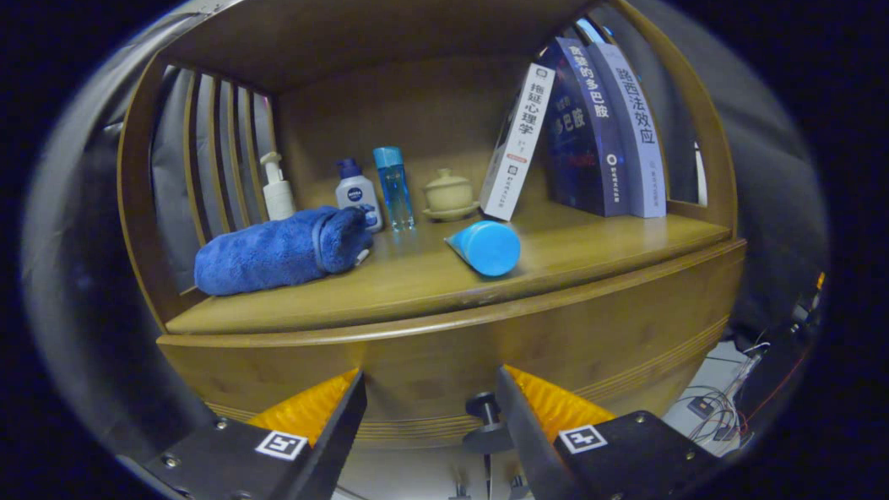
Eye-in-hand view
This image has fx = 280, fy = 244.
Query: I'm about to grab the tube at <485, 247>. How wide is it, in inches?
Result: about 1.3 inches
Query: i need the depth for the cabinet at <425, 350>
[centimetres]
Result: about 13.6 centimetres
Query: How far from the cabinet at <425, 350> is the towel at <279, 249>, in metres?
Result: about 0.149 metres
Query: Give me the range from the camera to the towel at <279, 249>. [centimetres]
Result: about 19.7 centimetres
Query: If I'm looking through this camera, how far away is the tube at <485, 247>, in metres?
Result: about 0.151 metres
